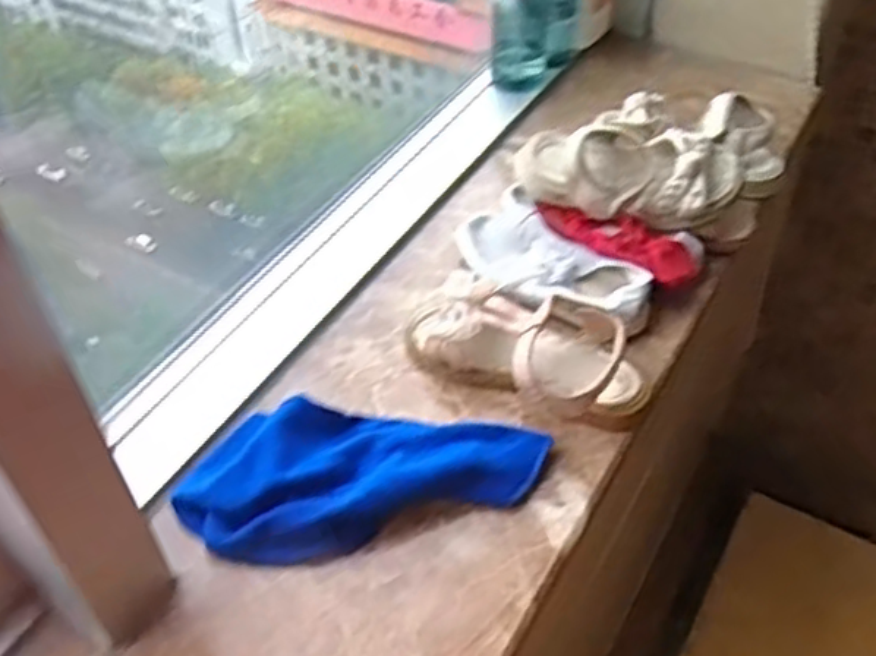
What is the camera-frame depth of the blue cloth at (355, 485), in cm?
64.2
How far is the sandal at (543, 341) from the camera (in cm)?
70.7
